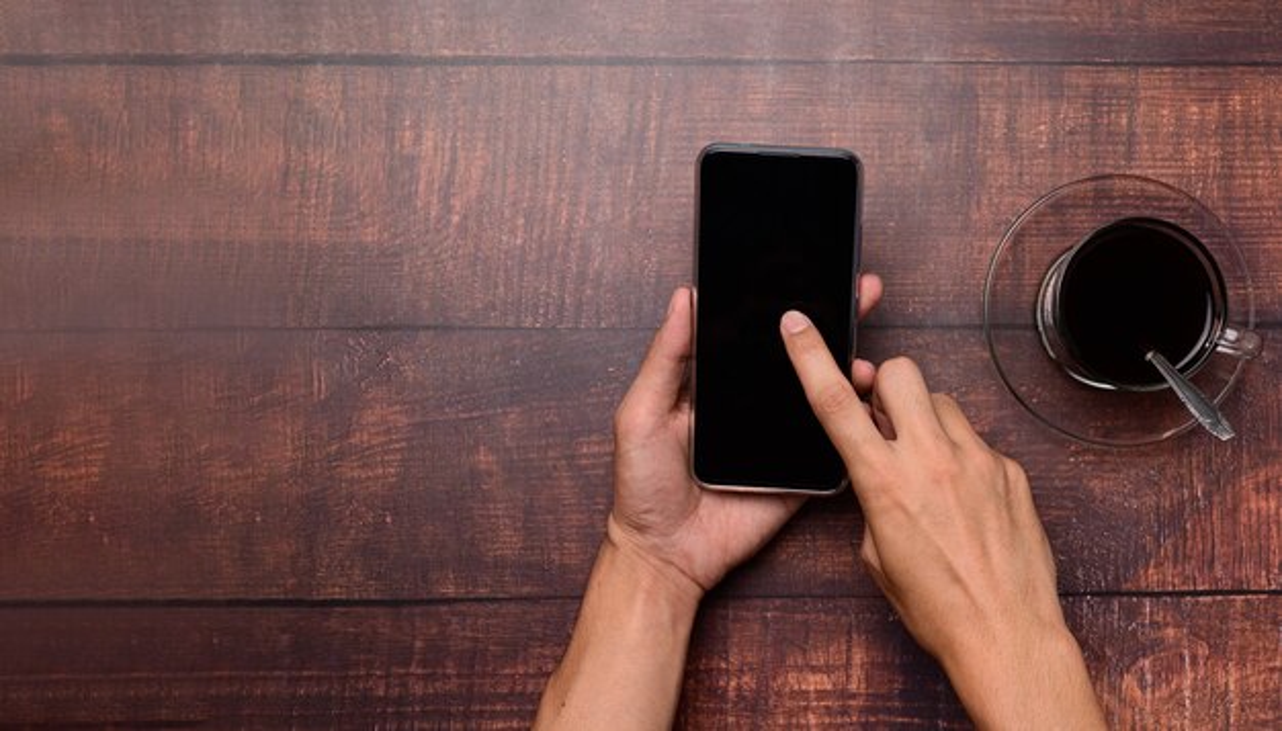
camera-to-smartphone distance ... 0.85 m.
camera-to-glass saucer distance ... 0.89 m.
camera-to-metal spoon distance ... 0.85 m.
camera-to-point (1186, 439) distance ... 0.90 m.
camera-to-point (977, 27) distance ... 0.89 m.
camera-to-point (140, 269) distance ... 0.91 m.
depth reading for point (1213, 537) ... 0.90 m.
